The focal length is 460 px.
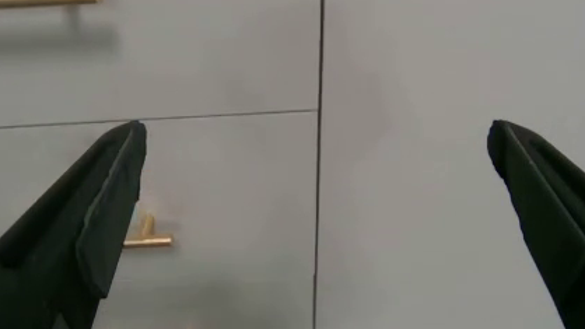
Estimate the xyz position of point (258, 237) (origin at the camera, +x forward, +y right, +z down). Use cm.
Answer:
(46.1, -3.5, 7.3)

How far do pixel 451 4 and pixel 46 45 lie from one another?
0.262 meters

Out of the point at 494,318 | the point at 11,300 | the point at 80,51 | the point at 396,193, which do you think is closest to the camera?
the point at 11,300

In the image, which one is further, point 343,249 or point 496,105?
point 343,249

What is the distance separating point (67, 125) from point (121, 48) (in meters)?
0.083

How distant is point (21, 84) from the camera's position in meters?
0.300

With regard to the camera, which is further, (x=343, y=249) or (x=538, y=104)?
(x=343, y=249)

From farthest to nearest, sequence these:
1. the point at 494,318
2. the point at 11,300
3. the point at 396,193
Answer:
the point at 494,318, the point at 396,193, the point at 11,300

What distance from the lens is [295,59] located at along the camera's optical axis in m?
0.311

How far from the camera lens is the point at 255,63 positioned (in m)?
0.311

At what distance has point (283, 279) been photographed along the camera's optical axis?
52.5 cm

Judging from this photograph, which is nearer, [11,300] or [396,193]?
[11,300]

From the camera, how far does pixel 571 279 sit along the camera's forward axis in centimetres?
9.2

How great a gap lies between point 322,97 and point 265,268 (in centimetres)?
23.8

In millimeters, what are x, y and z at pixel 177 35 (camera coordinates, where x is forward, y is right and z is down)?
(288, -75, -83)

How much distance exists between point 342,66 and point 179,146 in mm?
142

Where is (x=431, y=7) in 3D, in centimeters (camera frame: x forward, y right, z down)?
(29.2, 9.0, -10.2)

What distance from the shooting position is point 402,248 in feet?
1.653

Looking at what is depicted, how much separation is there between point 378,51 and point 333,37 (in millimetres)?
35

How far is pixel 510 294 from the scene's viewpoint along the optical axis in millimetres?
619

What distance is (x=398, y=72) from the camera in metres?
0.329

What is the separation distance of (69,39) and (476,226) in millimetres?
420

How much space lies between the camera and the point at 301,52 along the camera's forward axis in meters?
0.308
